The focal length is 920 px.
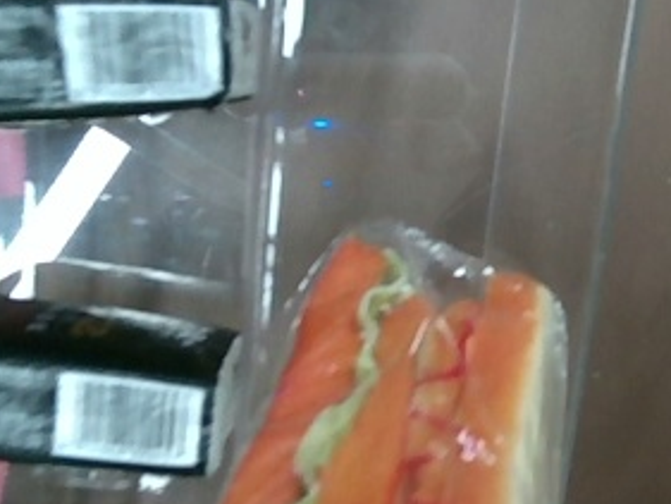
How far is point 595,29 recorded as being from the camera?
1.108 ft

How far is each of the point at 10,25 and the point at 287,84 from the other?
0.487 ft

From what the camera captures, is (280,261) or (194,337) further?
(280,261)

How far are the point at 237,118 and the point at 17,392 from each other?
155 mm

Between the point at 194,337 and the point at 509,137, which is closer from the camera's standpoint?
the point at 194,337

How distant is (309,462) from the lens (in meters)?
0.149

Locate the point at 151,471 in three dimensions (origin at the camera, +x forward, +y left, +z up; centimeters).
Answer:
(22.3, 4.3, -5.2)

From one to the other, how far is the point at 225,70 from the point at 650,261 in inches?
8.17

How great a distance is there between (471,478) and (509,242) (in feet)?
0.717

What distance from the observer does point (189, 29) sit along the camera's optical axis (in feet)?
0.675

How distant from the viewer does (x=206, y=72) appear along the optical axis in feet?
0.679

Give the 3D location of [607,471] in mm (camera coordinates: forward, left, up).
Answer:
(364, -112, -91)

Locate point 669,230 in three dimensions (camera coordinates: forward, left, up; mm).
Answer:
(347, -130, 9)

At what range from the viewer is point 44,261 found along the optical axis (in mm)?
358

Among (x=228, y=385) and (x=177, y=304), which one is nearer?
(x=228, y=385)

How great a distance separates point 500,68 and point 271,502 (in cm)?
23.5

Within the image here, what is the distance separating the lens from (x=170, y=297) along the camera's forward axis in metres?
0.358

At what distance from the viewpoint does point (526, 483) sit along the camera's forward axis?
0.471 ft

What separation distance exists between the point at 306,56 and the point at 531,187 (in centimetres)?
9.4

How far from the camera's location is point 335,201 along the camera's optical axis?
0.352 meters

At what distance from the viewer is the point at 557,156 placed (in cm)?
34.6
